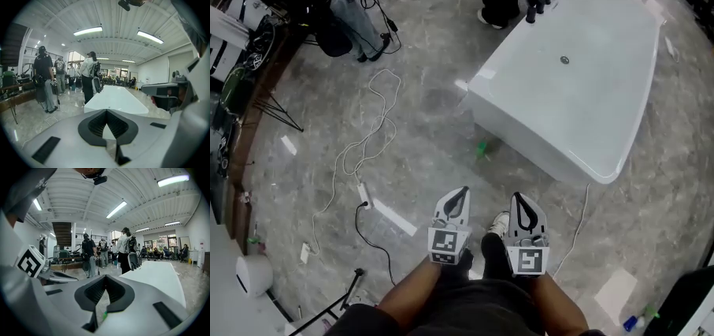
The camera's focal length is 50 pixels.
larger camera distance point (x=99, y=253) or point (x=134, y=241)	Point (x=99, y=253)
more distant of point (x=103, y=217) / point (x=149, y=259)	Point (x=149, y=259)
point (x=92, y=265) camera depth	1.45 metres
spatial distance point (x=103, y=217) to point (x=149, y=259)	4.63 metres
